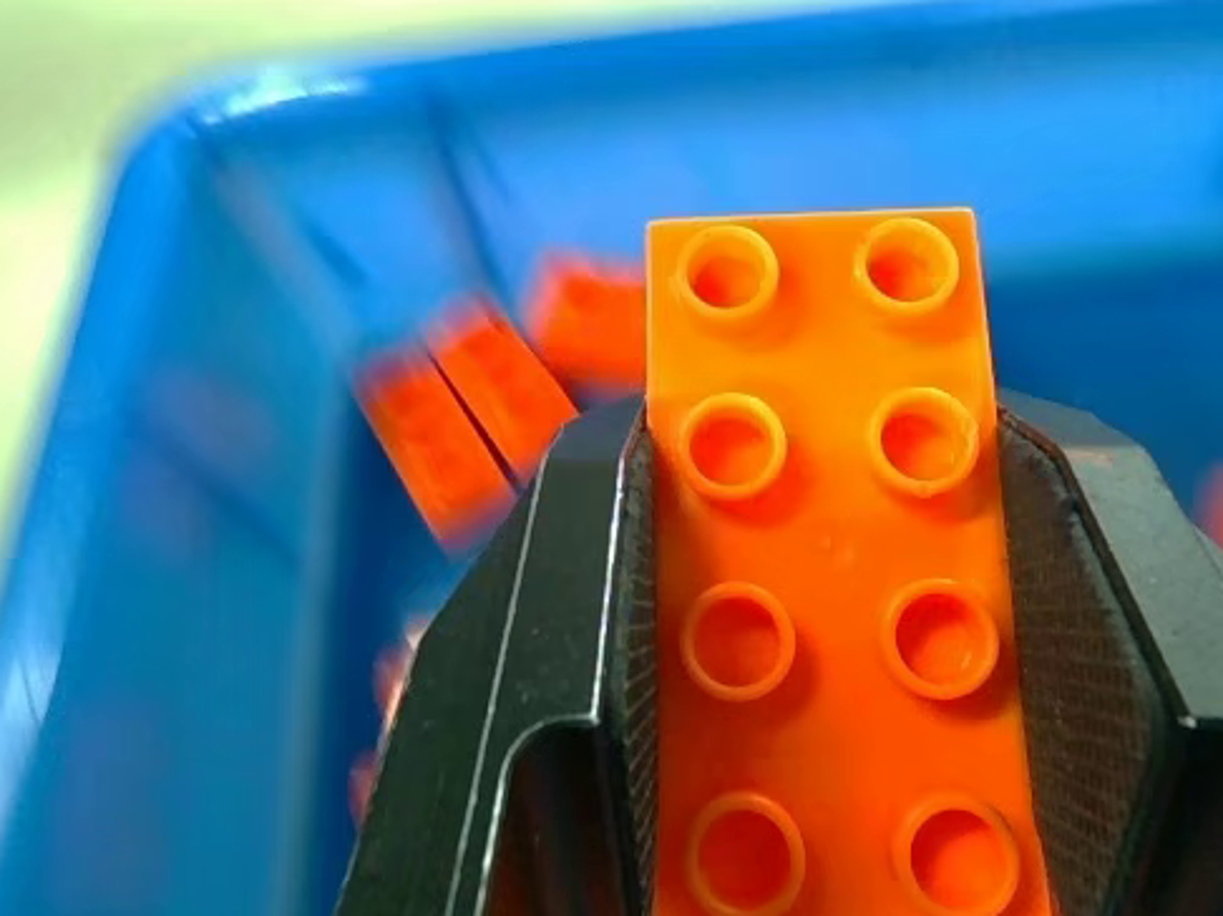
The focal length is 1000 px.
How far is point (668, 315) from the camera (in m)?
0.09
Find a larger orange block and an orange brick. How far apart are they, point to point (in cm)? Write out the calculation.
Larger orange block: pixel (846, 798), depth ≈ 7.7 cm
Orange brick: pixel (444, 459), depth ≈ 16.5 cm
Offset in the image plane ≈ 5.3 cm
Depth offset = 16.5 − 7.7 = 8.8 cm
Total distance = √(offset in the image plane² + depth offset²) = √(5.3² + 8.8²) = 10.3 cm
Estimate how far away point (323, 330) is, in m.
0.17
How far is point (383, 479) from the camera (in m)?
0.17
